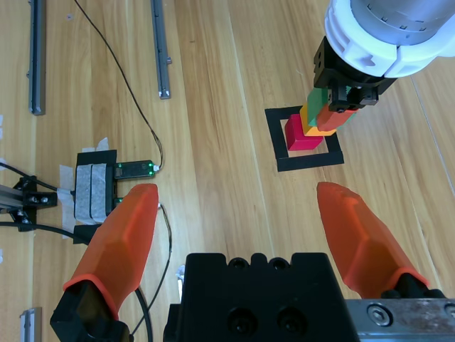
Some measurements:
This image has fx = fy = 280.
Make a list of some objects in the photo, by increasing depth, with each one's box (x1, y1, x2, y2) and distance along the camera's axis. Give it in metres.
1. red block: [317, 105, 356, 131], 0.291 m
2. yellow block: [300, 103, 336, 137], 0.358 m
3. red block: [284, 114, 323, 151], 0.380 m
4. black electronic device: [74, 150, 156, 219], 0.385 m
5. grey metal rail: [27, 0, 46, 115], 0.417 m
6. black square frame: [265, 106, 344, 172], 0.418 m
7. grey metal rail: [151, 0, 172, 99], 0.432 m

